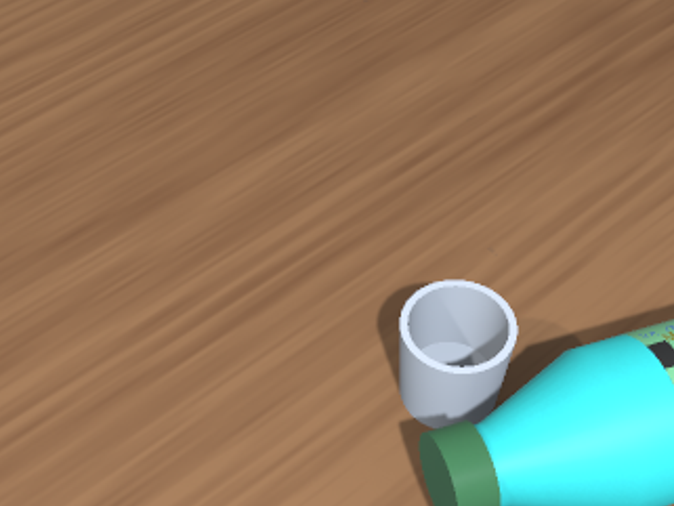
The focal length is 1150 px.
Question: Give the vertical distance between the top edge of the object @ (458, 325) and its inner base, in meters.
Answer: 0.028 meters

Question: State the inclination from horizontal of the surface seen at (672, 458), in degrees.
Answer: 56 degrees

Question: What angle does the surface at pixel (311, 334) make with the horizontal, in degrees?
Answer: 0 degrees

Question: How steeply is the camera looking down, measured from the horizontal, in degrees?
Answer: 49 degrees

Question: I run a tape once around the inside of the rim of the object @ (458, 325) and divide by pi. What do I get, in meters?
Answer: 0.032 meters

